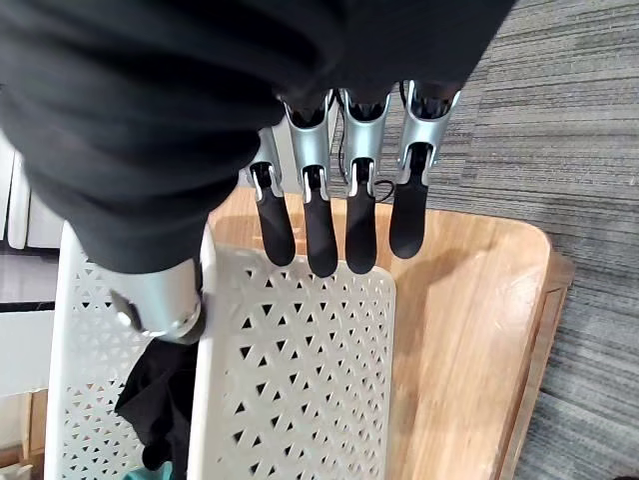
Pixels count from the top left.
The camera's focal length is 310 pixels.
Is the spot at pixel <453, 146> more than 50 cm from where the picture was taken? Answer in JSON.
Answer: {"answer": true}
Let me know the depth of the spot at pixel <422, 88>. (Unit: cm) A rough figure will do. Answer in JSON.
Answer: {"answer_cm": 10}
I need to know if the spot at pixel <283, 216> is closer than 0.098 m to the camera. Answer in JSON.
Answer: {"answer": false}
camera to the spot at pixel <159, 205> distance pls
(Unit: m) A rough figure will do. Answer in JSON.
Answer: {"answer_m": 0.06}
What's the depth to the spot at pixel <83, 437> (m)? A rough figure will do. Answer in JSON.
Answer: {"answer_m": 0.27}
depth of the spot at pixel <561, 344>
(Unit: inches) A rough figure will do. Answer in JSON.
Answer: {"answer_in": 20}
